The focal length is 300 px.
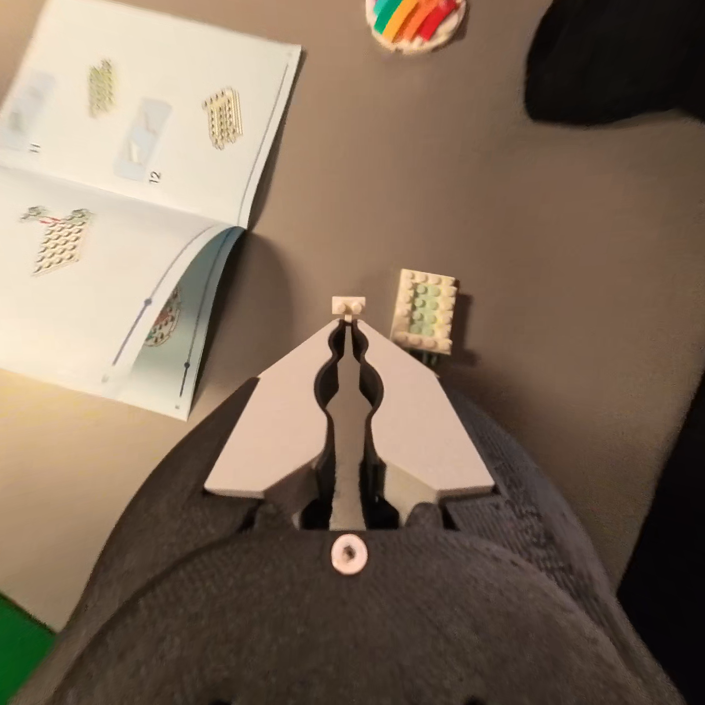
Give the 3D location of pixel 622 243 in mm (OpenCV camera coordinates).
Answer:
(166, -67, 182)

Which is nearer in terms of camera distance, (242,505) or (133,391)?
(242,505)

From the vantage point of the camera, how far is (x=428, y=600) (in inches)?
1.77

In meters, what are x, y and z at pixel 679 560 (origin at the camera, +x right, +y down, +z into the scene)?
(0.178, 0.113, 0.161)

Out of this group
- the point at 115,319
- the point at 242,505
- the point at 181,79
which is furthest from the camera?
the point at 181,79

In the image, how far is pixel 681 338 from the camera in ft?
0.582

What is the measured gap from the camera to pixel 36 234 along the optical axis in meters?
0.136

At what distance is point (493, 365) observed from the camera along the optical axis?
0.178 metres

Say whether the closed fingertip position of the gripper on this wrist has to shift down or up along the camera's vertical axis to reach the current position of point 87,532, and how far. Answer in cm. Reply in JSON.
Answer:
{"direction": "down", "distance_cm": 11.9}

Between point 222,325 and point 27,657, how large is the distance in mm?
195

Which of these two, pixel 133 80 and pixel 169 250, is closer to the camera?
pixel 169 250

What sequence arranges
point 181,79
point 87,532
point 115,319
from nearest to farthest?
point 115,319
point 87,532
point 181,79

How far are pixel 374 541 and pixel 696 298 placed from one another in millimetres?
249

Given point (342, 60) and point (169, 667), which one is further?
point (342, 60)

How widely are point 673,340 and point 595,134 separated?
13.7 centimetres

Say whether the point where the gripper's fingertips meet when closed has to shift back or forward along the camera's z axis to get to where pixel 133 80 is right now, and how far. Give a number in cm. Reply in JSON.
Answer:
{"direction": "forward", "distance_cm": 3.9}

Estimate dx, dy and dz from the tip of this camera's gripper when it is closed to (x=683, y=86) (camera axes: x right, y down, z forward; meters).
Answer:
(0.196, -0.143, 0.023)

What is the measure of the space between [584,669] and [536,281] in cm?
18.5

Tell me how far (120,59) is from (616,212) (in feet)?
1.085

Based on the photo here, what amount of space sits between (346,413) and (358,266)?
0.296ft

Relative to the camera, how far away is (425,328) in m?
0.173

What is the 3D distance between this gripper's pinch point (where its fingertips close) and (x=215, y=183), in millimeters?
128

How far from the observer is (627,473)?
0.172 meters

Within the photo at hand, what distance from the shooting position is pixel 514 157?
0.187 metres

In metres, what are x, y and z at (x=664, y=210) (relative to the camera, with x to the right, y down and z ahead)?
(0.194, -0.088, 0.183)

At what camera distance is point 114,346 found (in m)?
0.123

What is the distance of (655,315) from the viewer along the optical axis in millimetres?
179
